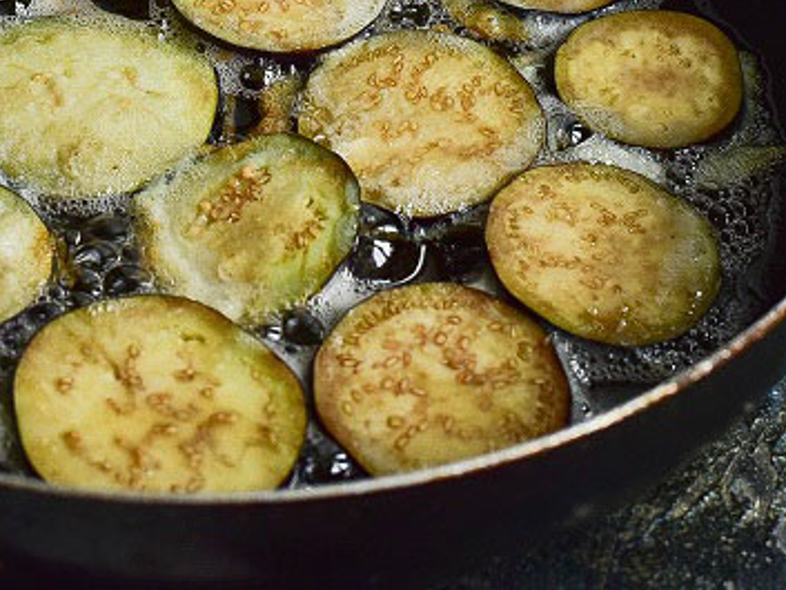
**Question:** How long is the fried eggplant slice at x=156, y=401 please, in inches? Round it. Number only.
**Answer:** 2

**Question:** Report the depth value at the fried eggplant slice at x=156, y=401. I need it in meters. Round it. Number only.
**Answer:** 0.45

